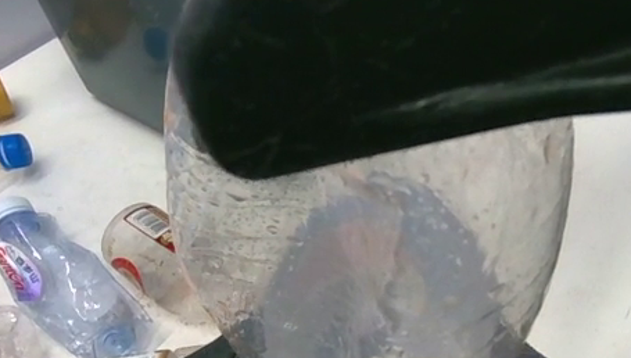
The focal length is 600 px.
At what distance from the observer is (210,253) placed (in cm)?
7.9

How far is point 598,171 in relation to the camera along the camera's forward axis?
548mm

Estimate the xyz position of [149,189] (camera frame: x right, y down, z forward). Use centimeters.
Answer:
(-14.8, 1.1, 57.2)

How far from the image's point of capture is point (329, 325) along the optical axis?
0.250 feet

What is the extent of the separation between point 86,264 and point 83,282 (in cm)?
1.9

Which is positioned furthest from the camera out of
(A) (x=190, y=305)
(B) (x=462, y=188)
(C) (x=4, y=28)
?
(C) (x=4, y=28)

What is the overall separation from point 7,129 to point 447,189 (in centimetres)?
65.8

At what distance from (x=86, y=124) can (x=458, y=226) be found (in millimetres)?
625

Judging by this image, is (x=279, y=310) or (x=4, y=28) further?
(x=4, y=28)

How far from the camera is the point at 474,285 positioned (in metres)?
0.072

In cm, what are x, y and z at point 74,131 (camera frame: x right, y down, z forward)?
(-23.4, -4.5, 63.7)

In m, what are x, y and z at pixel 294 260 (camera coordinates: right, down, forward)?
(-0.002, 0.010, 0.074)

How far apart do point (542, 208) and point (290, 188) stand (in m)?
0.031

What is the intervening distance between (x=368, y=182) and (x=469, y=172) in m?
0.012

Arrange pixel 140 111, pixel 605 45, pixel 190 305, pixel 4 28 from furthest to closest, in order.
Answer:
pixel 4 28 > pixel 140 111 > pixel 190 305 > pixel 605 45

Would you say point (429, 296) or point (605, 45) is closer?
point (605, 45)

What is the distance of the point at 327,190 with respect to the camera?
0.228 ft

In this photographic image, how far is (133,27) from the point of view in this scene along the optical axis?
50.9 centimetres

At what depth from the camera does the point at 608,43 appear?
4.7 cm

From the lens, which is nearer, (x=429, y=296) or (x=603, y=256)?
(x=429, y=296)

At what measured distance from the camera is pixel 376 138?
5.2 cm

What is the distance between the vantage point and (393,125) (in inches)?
2.00
